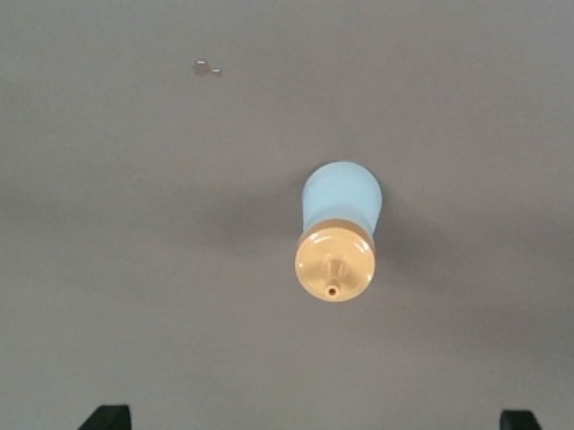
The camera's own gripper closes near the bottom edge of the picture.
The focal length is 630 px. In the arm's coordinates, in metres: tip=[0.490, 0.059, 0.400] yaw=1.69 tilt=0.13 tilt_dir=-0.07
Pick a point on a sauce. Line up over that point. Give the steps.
Sauce: at (334, 234)
Spot straight below the gripper: (356, 150)
Gap right in the image ≈ -0.010 m
Gap up in the image ≈ -0.027 m
Image right, in the arm's axes = (cos(yaw), sin(yaw)) = (cos(1.69), sin(1.69)) = (-0.119, 0.993)
Image up, in the arm's axes = (-sin(yaw), cos(yaw)) = (-0.993, -0.119)
Move = gap right · image right + gap up · image up = -0.010 · (-0.119, 0.993) + (-0.027) · (-0.993, -0.119) = (0.028, -0.007) m
Goal = tip + move = (0.490, 0.059) + (0.028, -0.007) = (0.518, 0.052) m
Distance to move = √(0.028² + (-0.007)²) = 0.029 m
Lined up to begin with (within 0.02 m)? 0.029 ≥ 0.02, so no
